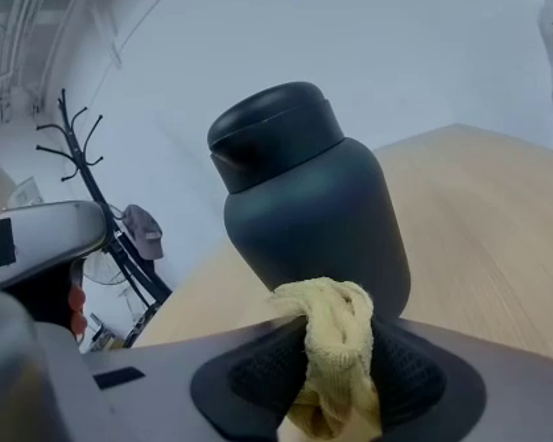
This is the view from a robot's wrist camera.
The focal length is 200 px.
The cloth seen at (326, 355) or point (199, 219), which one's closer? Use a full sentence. Of the two, point (199, 219) and the cloth seen at (326, 355), the one nearest the camera is the cloth seen at (326, 355).
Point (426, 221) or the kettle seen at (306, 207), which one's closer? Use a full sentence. Of the two, the kettle seen at (306, 207) and point (426, 221), the one nearest the camera is the kettle seen at (306, 207).
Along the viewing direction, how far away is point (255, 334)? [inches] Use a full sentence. From the lens, point (255, 334) is about 3.6 in away.
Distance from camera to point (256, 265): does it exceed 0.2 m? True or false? false
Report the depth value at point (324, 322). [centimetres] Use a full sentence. The distance from the camera to point (324, 322) is 9.7 cm.
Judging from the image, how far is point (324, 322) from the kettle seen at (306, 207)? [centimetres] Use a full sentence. Point (324, 322) and the kettle seen at (306, 207) sit about 6.2 cm from each other.
